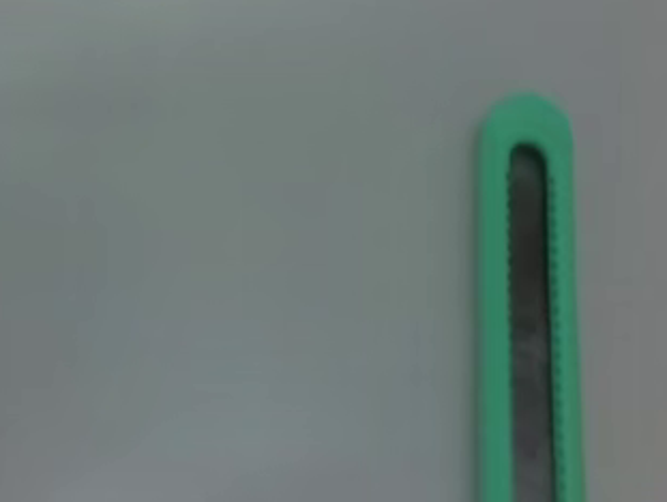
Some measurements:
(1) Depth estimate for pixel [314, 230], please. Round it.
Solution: 22 cm.
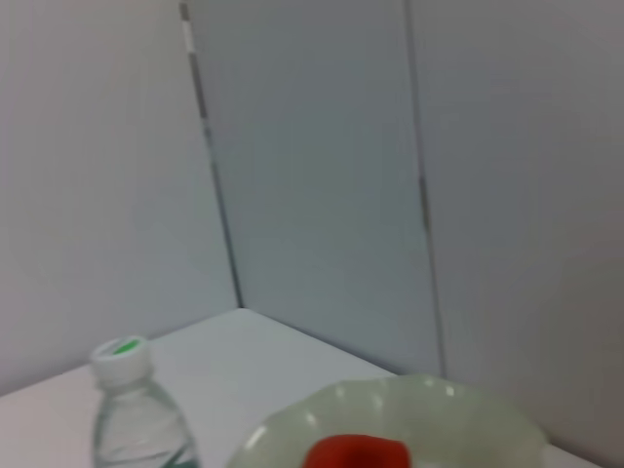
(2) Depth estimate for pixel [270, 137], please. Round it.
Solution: 71 cm.
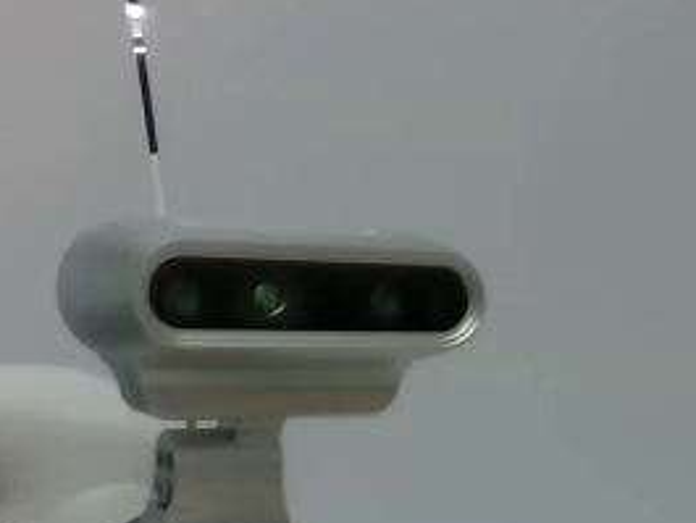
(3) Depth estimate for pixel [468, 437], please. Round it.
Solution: 82 cm.
